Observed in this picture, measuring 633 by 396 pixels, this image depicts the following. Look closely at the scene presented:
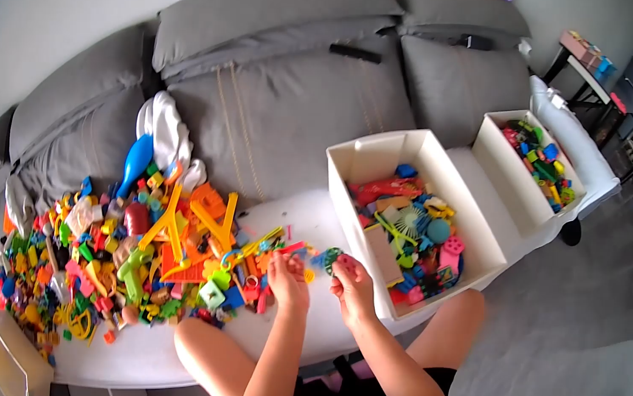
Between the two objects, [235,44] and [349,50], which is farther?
[349,50]

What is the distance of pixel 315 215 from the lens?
72.5cm

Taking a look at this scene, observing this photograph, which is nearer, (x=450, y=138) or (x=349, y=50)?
(x=349, y=50)

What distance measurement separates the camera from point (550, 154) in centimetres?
63.7

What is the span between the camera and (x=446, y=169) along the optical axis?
2.020ft

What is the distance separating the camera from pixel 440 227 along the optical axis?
0.599 m

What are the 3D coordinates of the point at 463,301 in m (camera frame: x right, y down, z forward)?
(0.329, 0.227, 0.484)

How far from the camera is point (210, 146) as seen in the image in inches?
25.70

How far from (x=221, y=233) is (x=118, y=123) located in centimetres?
45.7

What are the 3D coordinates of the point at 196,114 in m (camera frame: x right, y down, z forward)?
(-0.332, -0.234, 0.643)

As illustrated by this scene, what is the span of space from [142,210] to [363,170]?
1.934ft

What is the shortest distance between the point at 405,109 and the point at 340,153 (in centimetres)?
31.9

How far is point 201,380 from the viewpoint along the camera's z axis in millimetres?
436

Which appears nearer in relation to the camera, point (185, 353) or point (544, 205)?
point (185, 353)

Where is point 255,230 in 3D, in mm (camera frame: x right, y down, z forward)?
(-165, 86, 692)

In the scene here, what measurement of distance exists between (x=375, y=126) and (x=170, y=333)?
792 millimetres

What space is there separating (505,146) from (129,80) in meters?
1.140

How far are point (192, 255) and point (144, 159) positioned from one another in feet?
0.960

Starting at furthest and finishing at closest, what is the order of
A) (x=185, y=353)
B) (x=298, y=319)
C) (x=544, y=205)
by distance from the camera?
1. (x=544, y=205)
2. (x=185, y=353)
3. (x=298, y=319)

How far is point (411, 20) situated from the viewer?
672mm

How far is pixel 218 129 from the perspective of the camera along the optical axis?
0.639 metres

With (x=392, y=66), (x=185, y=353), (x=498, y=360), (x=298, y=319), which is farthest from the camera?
(x=498, y=360)

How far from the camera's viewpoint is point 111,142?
569 millimetres
